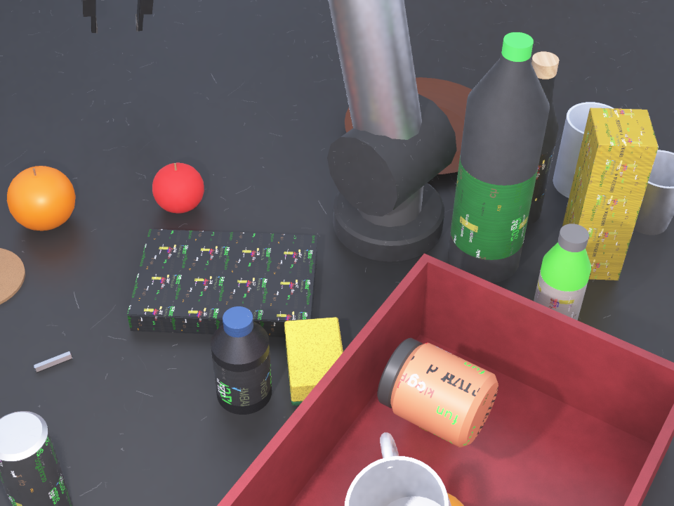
(1) The jar near (437, 391) — how wide is it in reality? Answer in a sentence.
Solution: Side to side, the width of the jar near (437, 391) is about 7.5 centimetres.
(2) Need the farther of the book near (222, 280) and the jar near (437, 391) from the camera. Answer in a sentence.
Solution: When the book near (222, 280) and the jar near (437, 391) are compared by camera distance, the farther is the book.
(3) How far does the jar near (437, 391) extend at its longest? Answer in a sentence.
Solution: The actual length of the jar near (437, 391) is close to 10.8 centimetres.
